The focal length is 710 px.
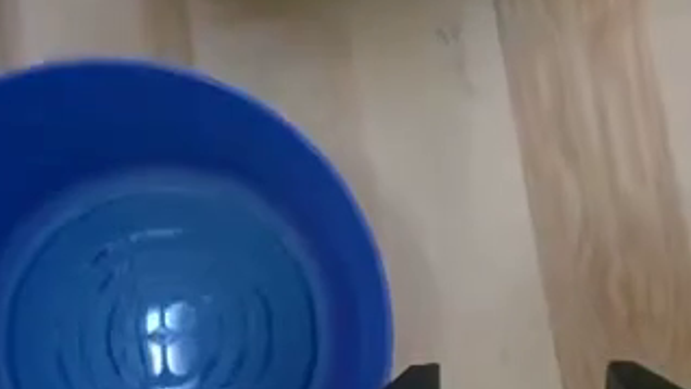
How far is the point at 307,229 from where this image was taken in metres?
0.196

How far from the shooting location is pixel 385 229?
0.203 meters

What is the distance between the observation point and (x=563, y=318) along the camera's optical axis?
19.5 cm

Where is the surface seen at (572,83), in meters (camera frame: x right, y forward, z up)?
(0.068, 0.209, 0.034)

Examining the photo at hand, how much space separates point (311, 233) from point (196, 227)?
0.033 m

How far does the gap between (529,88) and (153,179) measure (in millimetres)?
110

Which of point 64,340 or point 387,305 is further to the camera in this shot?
point 64,340

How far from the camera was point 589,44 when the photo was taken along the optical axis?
211 millimetres

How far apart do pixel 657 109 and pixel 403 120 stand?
0.078m

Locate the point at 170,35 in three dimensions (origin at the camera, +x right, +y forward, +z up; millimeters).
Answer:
(-48, 216, 44)

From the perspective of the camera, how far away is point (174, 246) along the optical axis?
20.3cm

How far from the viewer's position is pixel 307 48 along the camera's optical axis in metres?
0.214

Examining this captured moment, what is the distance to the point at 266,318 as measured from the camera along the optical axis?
0.198 m

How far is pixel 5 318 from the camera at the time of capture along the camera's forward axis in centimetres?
20.0

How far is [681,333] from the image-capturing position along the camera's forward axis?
19.2cm

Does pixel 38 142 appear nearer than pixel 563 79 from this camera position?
Yes

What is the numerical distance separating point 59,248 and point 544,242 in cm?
13.4

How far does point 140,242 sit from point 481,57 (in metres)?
0.110

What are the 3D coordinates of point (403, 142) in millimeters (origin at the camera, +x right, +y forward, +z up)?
(17, 207, 15)

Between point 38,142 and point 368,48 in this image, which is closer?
point 38,142

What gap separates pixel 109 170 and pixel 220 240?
0.110 feet
